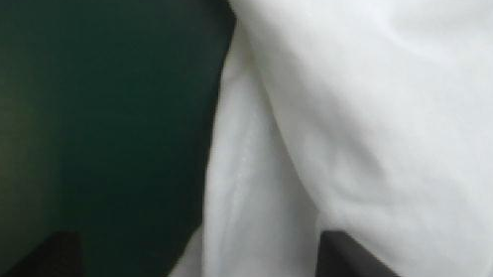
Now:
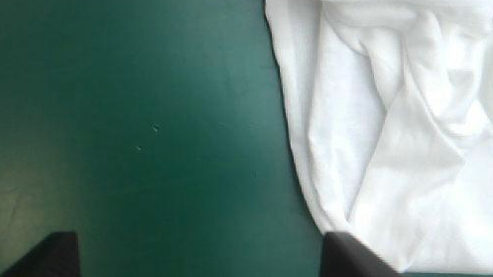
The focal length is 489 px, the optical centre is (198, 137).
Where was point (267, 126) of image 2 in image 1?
hidden
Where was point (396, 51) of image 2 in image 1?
out of view
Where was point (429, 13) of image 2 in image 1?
out of view
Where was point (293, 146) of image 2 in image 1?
out of view
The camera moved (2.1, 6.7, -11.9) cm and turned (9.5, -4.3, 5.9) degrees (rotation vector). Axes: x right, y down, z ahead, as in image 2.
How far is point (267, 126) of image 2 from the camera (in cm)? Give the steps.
In image 1: hidden, so can't triangulate
Estimated depth ≈ 26.2 cm
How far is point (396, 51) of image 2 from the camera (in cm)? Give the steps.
In image 1: out of view, so can't triangulate
Estimated depth ≈ 25.2 cm
